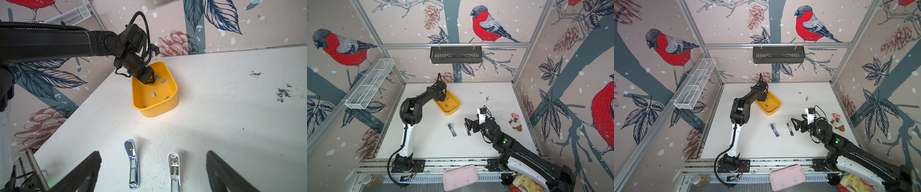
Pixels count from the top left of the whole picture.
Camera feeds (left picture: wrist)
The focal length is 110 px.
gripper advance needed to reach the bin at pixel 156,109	9.1 inches
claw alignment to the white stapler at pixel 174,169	right 2.0 inches; down 6.4 inches
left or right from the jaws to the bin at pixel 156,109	right
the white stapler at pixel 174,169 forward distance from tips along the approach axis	3.3 inches
